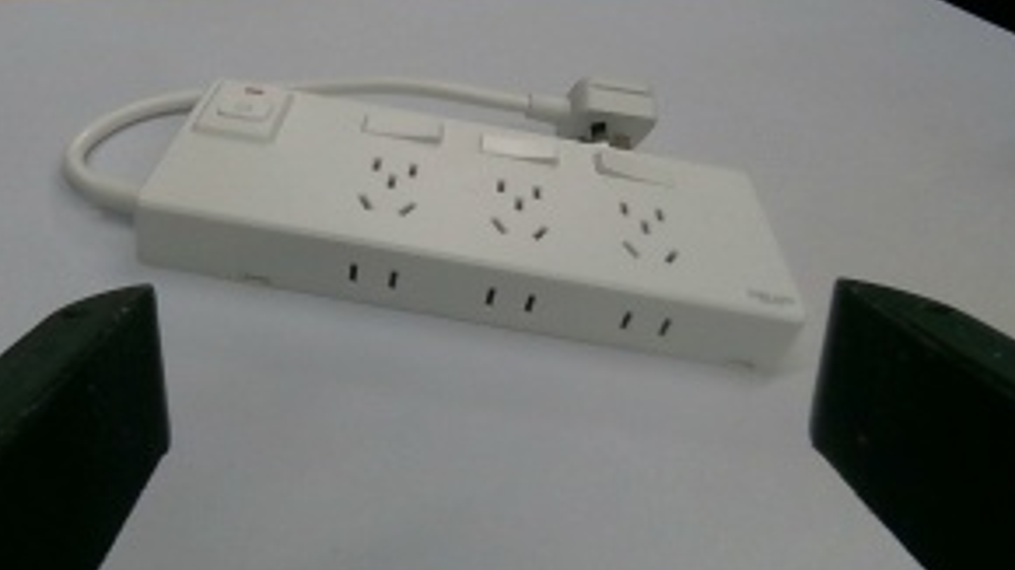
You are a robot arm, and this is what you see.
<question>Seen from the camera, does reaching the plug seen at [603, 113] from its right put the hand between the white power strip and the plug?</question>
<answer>No.</answer>
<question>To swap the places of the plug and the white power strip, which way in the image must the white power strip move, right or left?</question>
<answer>Right.</answer>
